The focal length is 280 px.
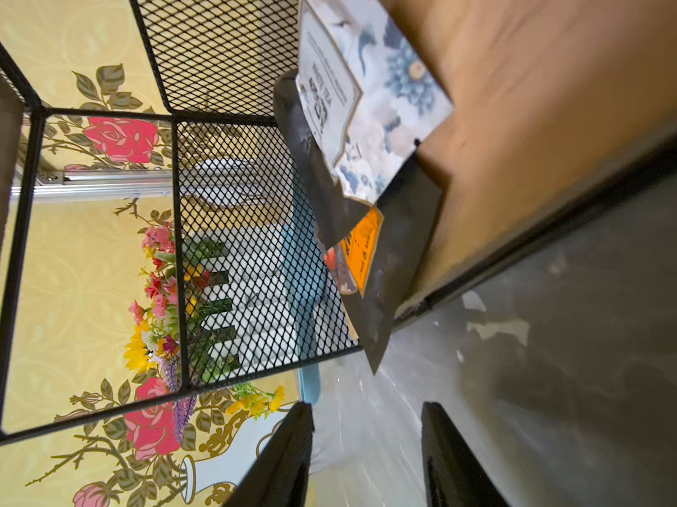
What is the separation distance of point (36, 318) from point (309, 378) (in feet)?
1.913

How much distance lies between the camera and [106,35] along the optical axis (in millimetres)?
410

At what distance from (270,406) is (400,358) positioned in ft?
1.097

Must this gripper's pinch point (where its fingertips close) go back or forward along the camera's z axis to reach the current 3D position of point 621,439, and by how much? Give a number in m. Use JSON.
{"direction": "back", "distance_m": 0.041}

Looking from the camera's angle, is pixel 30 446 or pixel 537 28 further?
pixel 30 446

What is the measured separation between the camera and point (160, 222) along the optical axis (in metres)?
0.635

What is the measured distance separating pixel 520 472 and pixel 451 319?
45 mm

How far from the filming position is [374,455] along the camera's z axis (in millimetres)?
190

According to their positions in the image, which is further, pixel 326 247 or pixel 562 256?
pixel 326 247

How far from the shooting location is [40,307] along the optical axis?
53.6 centimetres

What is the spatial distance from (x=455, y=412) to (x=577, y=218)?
7.9cm

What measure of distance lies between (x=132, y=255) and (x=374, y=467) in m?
0.609

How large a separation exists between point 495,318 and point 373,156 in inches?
2.27

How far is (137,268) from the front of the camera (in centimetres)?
59.5

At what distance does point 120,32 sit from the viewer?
1.344ft

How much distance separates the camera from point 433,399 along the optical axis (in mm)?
117

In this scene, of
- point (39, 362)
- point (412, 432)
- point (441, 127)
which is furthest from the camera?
point (39, 362)

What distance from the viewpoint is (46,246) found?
0.572 metres

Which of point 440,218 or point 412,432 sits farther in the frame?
point 412,432

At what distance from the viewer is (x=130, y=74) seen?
460 millimetres

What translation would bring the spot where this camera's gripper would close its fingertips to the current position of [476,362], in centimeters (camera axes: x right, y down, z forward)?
(3.7, -1.7, -0.4)

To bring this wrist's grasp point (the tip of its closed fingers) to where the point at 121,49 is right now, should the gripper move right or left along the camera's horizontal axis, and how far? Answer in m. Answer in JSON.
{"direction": "left", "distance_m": 0.310}

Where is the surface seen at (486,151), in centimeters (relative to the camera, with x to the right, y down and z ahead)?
(3.4, -2.2, 6.2)

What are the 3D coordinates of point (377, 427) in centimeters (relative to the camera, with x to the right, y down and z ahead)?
(2.6, 10.4, 18.0)

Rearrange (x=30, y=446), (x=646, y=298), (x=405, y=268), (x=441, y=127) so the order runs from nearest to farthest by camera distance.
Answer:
(x=646, y=298) → (x=441, y=127) → (x=405, y=268) → (x=30, y=446)

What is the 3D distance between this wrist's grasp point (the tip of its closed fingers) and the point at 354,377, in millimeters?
122

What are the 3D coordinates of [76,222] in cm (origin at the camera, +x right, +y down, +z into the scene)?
(-50.6, -5.7, 59.9)
